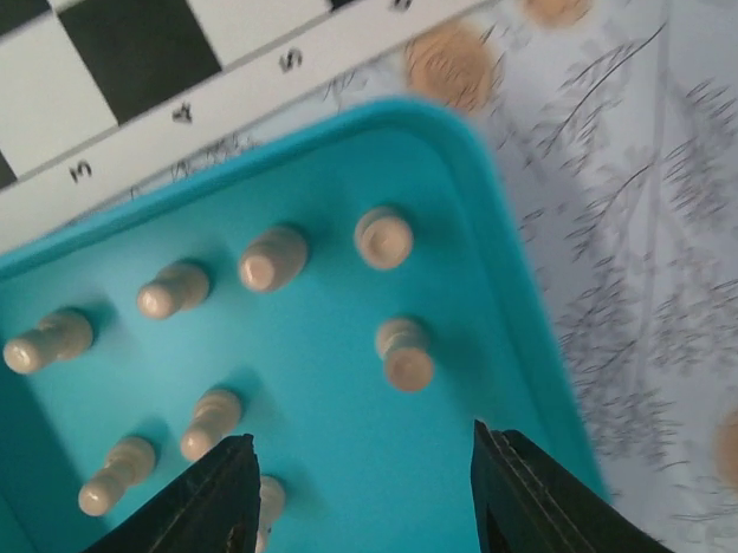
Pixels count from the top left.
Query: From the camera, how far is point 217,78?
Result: 15.5 cm
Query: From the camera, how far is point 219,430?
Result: 15.6 cm
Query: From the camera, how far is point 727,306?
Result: 17.2 cm
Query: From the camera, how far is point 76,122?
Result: 15.6 cm
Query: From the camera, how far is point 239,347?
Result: 16.8 cm
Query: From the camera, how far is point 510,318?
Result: 16.6 cm
